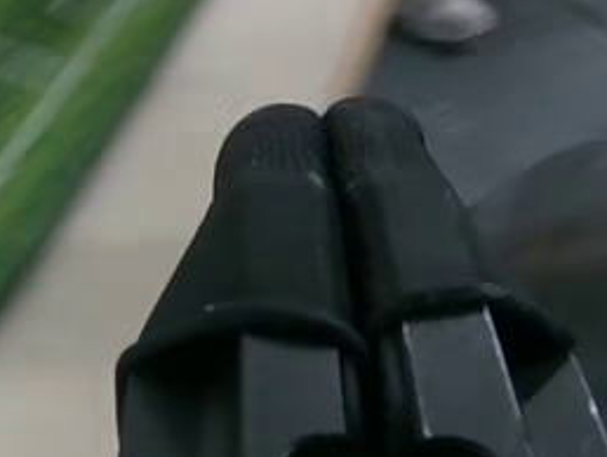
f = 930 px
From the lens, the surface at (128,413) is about 6.5 centimeters away.
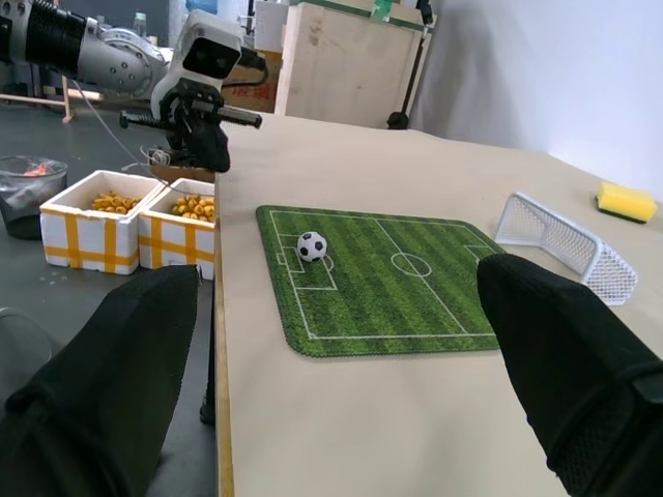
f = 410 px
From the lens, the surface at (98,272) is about 155.8 centimeters away.
